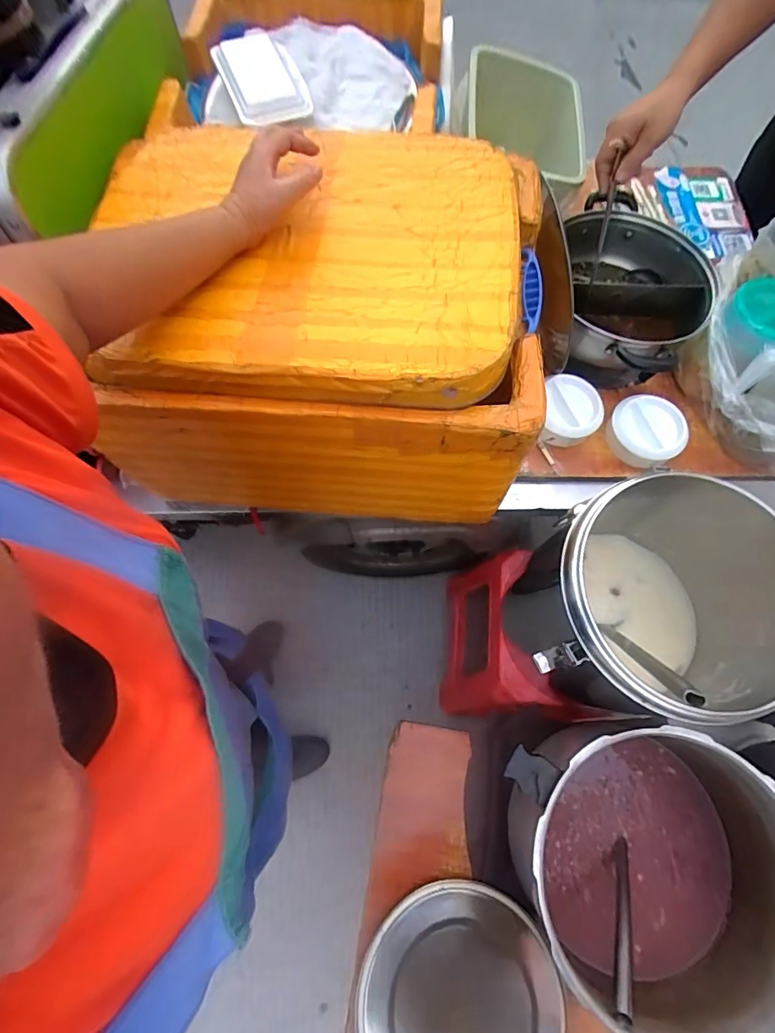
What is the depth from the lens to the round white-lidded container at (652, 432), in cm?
83.7
